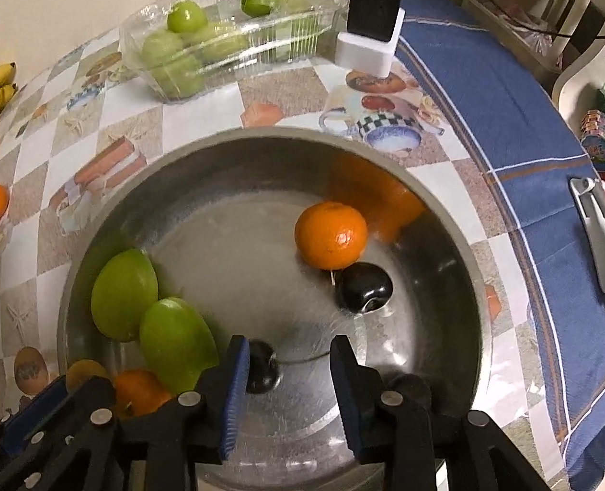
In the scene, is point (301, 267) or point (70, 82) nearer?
point (301, 267)

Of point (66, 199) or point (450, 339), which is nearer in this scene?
point (450, 339)

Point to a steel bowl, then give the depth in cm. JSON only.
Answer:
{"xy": [269, 146], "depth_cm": 16.2}

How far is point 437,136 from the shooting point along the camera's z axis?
197 millimetres

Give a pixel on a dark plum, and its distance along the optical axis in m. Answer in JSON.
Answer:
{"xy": [362, 294], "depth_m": 0.141}

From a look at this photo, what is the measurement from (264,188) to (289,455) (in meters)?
0.157

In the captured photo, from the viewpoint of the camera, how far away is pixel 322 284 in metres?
0.162

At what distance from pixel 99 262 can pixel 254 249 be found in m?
0.095

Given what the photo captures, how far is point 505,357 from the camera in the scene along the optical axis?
145mm

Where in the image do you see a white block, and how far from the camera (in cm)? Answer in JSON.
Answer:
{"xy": [364, 54], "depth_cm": 20.5}

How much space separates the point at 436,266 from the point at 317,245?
6.6cm

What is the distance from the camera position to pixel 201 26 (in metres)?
0.219

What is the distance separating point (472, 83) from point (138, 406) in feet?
1.206

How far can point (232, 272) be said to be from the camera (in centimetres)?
16.5

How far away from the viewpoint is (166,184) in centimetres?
15.9

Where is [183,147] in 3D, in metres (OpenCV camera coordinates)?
(-0.069, -0.059, 0.157)

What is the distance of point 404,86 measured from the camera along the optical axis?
0.713 ft

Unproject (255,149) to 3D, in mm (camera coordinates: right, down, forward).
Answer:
(-27, -56, 163)

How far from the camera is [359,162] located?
156 mm

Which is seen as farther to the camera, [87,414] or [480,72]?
[480,72]
